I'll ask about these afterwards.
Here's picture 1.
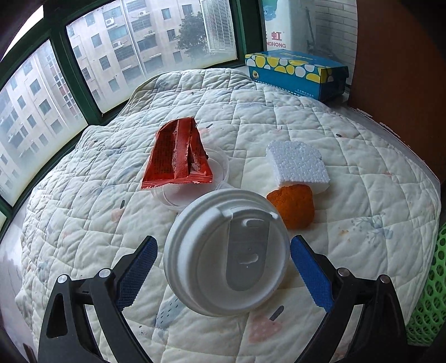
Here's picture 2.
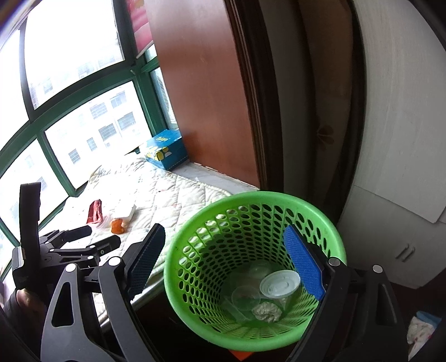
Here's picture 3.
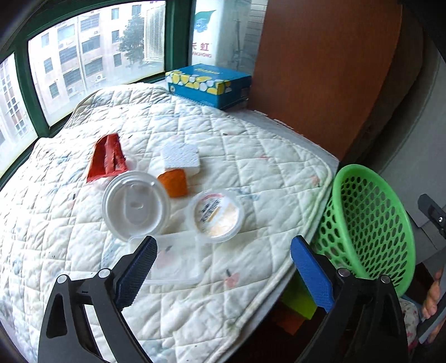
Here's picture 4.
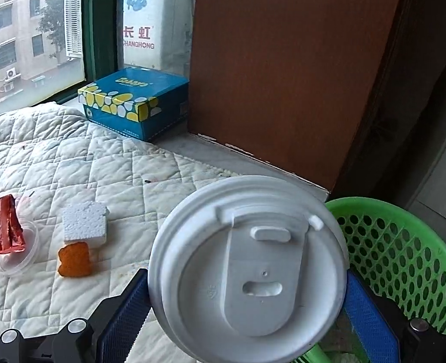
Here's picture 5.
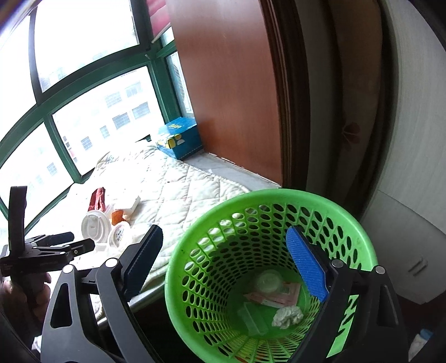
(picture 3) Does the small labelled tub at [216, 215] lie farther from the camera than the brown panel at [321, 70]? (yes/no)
no
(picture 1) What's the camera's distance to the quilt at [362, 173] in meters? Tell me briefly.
Its depth is about 0.167 m.
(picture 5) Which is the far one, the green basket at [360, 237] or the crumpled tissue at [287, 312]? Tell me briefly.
The crumpled tissue, I'd say.
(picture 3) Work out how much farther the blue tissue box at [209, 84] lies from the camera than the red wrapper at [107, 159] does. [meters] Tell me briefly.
Around 0.125 m, I think.
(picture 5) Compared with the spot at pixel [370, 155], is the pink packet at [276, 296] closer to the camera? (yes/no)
yes
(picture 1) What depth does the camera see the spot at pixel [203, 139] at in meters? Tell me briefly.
0.247 m or so.
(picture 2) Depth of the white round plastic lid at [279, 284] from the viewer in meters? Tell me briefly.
The camera is 0.328 m from the white round plastic lid at [279, 284].
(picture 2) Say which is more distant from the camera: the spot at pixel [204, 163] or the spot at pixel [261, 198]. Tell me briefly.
The spot at pixel [204, 163], by depth.
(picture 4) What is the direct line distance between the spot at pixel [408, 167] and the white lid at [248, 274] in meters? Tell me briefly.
About 0.715 m apart.
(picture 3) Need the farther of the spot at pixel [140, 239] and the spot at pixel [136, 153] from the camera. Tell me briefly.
The farther one is the spot at pixel [136, 153].
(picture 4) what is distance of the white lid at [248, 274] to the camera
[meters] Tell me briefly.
Estimated at 0.095 m.
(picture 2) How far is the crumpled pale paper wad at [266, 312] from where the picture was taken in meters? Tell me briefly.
I'd say 0.288 m.
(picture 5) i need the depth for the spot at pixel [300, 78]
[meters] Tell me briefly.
Around 0.233 m.
